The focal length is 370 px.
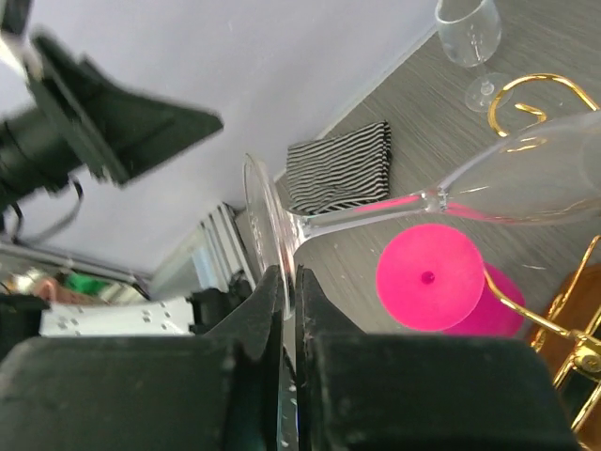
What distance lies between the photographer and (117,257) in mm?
866

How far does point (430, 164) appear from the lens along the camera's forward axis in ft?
1.91

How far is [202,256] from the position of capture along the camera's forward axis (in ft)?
2.78

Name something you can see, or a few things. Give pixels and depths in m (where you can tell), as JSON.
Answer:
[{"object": "bowl", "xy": [540, 179]}, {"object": "stem", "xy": [376, 211], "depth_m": 0.167}]

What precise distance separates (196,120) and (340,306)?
0.41 metres

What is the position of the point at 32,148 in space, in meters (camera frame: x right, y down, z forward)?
(-0.186, -0.057, 0.258)

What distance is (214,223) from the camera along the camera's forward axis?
861mm

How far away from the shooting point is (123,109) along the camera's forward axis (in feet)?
0.81

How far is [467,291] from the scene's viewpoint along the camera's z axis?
235mm

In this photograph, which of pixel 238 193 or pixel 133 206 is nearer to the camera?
pixel 133 206

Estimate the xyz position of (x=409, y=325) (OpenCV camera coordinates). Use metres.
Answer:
(0.079, 0.066, 0.254)

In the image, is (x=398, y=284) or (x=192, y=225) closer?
(x=398, y=284)

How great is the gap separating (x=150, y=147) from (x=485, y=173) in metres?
0.22

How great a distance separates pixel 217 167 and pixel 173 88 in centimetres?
19.5

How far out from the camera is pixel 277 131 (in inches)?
30.37

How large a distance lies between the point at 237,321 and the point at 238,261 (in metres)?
0.69

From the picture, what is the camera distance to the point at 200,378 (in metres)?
0.04

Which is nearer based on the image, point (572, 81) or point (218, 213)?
point (572, 81)
